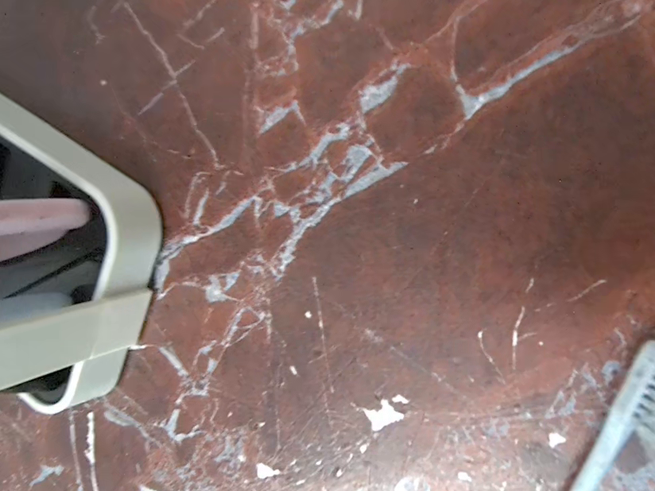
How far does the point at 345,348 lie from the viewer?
0.564ft

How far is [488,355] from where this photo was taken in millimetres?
149

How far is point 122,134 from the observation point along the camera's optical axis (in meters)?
0.206

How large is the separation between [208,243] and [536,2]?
126 millimetres

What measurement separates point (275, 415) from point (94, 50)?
136mm

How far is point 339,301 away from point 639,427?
3.63 inches

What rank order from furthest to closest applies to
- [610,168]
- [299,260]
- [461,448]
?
1. [299,260]
2. [461,448]
3. [610,168]

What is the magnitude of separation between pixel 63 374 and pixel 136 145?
0.078 m

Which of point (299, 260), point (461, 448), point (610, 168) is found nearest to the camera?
point (610, 168)

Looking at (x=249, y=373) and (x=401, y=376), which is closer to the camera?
(x=401, y=376)

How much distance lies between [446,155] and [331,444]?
0.310 ft

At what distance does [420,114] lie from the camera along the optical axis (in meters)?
0.152

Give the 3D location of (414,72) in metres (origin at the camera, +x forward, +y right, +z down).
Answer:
(0.151, 0.026, -0.046)

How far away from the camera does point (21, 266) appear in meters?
0.213

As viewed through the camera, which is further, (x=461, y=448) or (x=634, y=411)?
(x=461, y=448)

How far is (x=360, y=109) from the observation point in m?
0.161

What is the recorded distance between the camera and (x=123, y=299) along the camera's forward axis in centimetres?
19.6

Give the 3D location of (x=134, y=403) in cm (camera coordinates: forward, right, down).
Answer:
(21.8, -6.9, 5.5)

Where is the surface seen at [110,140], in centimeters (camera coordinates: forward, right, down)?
(20.9, -7.5, -3.5)

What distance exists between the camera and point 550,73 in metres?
0.133

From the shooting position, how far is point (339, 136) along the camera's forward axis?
0.165 m
